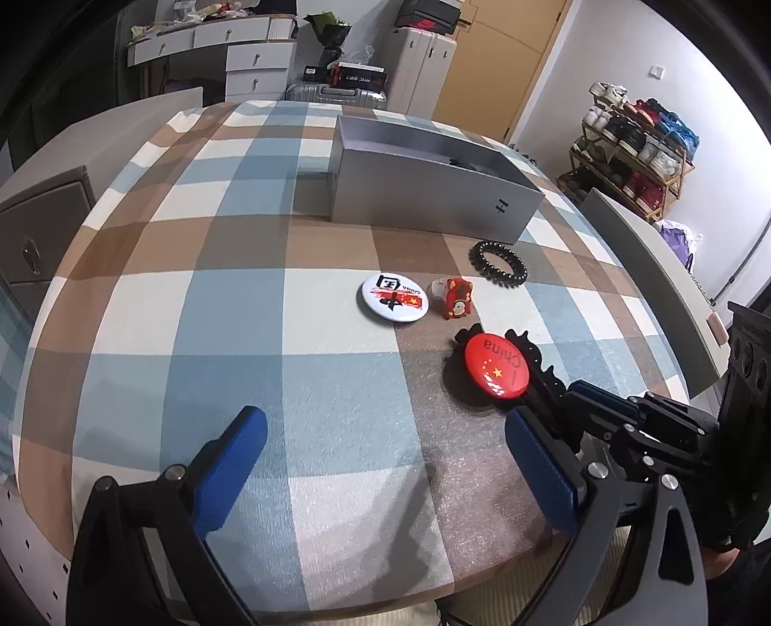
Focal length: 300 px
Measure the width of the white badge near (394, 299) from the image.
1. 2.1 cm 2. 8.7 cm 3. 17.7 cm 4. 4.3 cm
4
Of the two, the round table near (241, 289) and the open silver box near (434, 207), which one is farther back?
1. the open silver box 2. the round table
1
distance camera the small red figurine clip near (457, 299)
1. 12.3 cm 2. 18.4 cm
2
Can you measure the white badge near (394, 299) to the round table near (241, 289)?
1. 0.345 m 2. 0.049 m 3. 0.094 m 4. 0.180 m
3
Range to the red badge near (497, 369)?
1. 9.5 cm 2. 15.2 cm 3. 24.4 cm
2
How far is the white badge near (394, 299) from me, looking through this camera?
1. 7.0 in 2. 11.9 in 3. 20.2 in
1
